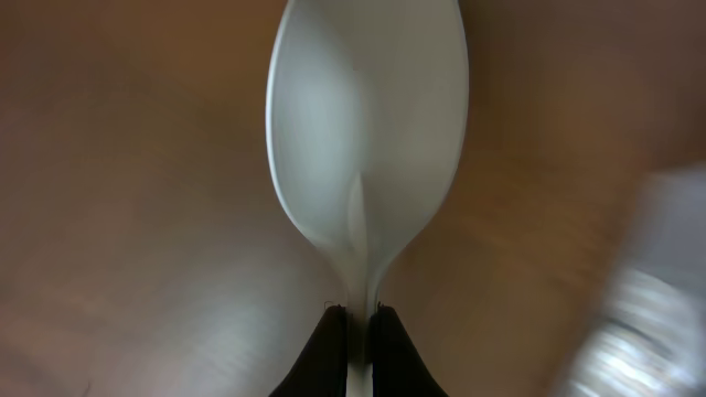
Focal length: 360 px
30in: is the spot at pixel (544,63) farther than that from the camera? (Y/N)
N

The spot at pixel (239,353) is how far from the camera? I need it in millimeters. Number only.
271

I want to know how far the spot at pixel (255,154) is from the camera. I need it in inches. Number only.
10.8

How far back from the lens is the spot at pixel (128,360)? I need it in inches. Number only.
10.4

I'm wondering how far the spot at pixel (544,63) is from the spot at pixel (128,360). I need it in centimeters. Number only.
40.3

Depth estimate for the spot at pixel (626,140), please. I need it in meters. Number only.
0.305

